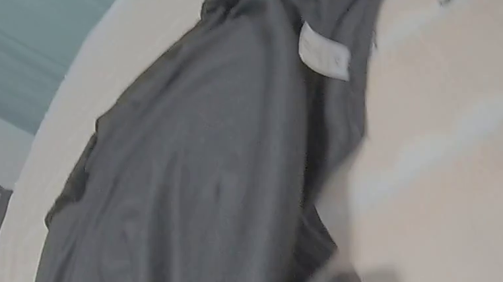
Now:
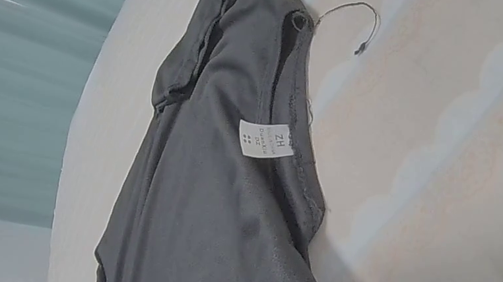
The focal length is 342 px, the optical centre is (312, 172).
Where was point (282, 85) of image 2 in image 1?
[352, 14]
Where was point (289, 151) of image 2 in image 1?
[343, 73]
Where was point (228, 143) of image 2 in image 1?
[279, 51]
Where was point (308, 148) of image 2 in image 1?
[363, 77]
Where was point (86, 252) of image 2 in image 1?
[68, 153]
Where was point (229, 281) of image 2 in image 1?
[233, 192]
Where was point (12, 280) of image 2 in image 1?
out of view
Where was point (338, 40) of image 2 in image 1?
out of view
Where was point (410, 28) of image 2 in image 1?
out of view
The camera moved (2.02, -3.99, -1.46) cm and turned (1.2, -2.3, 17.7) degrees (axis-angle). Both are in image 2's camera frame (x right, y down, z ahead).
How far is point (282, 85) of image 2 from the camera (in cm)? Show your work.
Match in image 1: (352, 14)
Lens distortion: too large to triangulate
Depth by eye ≈ 21.4 cm
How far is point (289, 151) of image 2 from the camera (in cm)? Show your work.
Match in image 1: (343, 73)
Lens distortion: small
Without the rotation = (343, 73) rotated by (-1.2, 2.3, -17.7) degrees = (326, 74)
Parallax in y = 74 - 151 = -77 px
Pixels from centre = 74 - 172 = -98 px
Depth = (focal length × move down - pixels from centre × move ahead) / parallax = (342 × (-3.99) - (-98) × (-1.46)) / (-77) = (-1364.58 - 143.08) / (-77) = -1507.66 / (-77) = 19.6 cm
